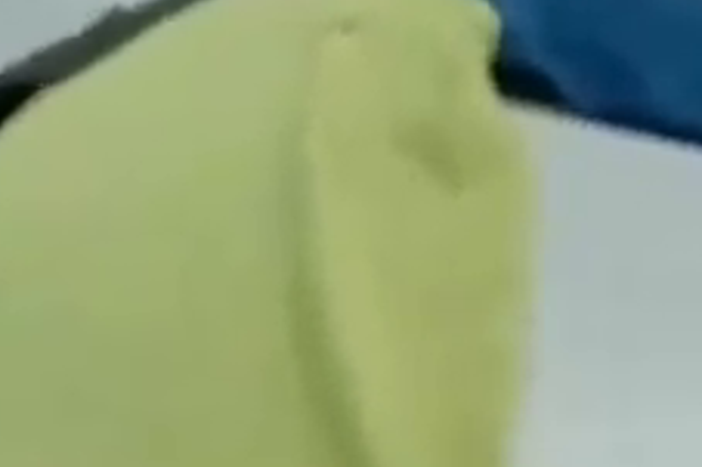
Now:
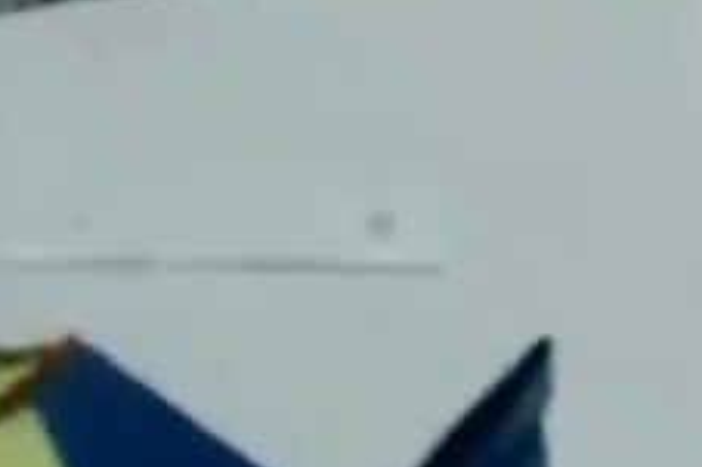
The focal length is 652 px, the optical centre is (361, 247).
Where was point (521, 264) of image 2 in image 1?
out of view
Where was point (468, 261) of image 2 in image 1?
out of view
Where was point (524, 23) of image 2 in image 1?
out of view
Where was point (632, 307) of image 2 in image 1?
out of view
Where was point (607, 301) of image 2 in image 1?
out of view
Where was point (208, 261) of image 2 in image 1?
out of view
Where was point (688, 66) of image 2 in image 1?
out of view
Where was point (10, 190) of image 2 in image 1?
out of view
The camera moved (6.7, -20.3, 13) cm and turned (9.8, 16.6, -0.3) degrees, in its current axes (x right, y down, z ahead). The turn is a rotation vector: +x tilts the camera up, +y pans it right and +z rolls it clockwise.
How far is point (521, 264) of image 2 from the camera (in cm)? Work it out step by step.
Same point in image 1: out of view, so can't triangulate
Depth by eye ≈ 34.8 cm
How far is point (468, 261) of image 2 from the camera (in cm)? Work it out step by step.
Same point in image 1: out of view, so can't triangulate
Depth by eye ≈ 35.5 cm
